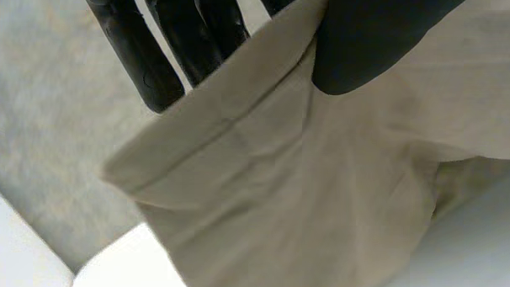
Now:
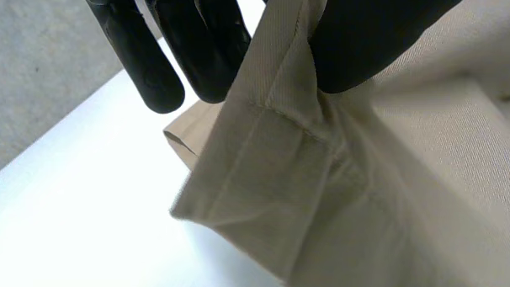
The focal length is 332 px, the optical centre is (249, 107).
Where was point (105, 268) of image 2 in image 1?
out of view
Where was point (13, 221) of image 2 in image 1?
[163, 269]
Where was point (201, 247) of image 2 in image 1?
out of view
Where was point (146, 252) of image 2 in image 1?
out of view
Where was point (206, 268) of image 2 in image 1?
out of view
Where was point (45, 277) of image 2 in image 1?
out of view
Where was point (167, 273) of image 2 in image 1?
out of view
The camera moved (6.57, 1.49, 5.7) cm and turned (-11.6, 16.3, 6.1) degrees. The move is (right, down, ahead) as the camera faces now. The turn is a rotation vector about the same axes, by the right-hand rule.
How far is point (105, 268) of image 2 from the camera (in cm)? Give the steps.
In image 1: out of view, so can't triangulate
Estimated depth ≈ 33.5 cm
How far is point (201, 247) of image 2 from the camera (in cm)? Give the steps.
In image 1: out of view, so can't triangulate
Estimated depth ≈ 29.8 cm
